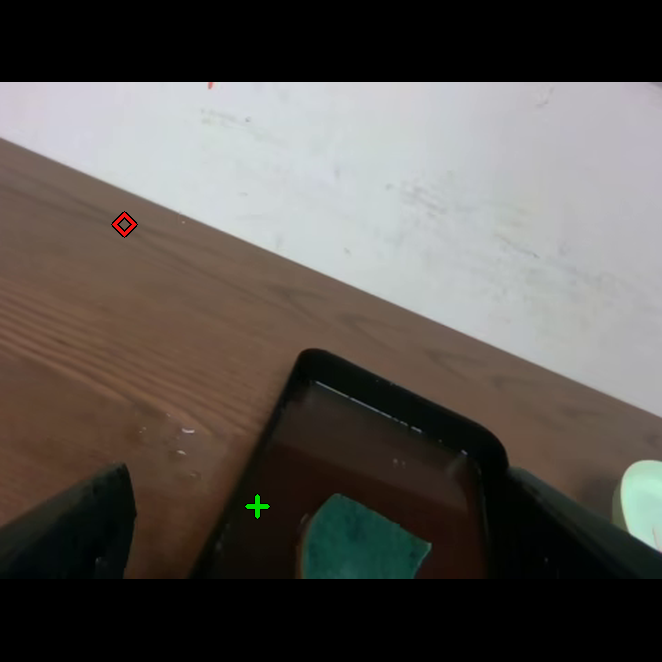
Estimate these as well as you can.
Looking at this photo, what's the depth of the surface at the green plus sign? 26.9 centimetres, roughly.
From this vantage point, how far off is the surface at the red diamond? I'd estimate 49.0 centimetres.
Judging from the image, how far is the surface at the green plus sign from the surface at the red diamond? Around 36.5 centimetres.
